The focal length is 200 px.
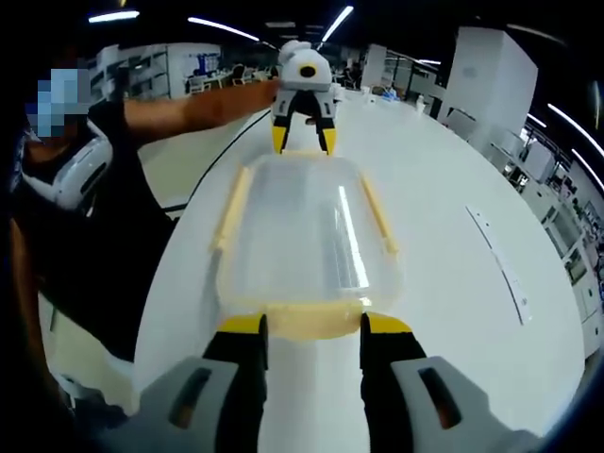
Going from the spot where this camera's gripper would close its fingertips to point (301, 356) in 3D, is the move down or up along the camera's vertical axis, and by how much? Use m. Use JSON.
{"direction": "down", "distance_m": 0.066}

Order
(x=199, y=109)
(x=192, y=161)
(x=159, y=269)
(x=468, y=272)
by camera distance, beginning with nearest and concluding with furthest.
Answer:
(x=159, y=269) → (x=468, y=272) → (x=199, y=109) → (x=192, y=161)

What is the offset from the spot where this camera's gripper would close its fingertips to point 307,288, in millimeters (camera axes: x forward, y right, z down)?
(71, -17, 6)

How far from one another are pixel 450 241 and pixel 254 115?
721 millimetres

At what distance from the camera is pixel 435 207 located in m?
0.341

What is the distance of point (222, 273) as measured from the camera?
0.689ft

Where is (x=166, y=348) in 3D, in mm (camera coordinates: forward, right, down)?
(140, -156, 128)

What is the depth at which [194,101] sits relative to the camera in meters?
0.313

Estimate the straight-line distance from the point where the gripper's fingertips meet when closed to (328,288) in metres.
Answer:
0.073

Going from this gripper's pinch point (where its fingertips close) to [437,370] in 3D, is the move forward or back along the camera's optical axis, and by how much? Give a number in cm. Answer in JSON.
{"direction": "back", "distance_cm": 8.0}

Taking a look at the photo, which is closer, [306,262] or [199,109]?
[306,262]

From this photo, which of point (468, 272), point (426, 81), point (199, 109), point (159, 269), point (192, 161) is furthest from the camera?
point (426, 81)

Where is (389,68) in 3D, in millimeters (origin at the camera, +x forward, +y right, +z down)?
(4337, 2392, -5014)

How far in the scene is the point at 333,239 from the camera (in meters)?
0.231

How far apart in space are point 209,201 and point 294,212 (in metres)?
0.157

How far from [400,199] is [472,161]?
634 mm

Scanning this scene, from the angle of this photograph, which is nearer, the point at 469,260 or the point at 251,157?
the point at 469,260

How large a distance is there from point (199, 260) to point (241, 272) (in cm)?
6.6

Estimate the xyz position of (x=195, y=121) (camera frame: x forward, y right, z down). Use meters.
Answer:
(0.334, -0.256, -0.237)

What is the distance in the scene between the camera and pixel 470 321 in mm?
184

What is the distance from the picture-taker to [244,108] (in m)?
0.351

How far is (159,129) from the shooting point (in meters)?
0.304

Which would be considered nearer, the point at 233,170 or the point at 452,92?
the point at 233,170

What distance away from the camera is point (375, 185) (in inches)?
14.32

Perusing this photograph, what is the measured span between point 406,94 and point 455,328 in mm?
6510

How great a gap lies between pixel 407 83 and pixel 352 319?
6.558 metres

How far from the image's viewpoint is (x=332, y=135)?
25.9 centimetres
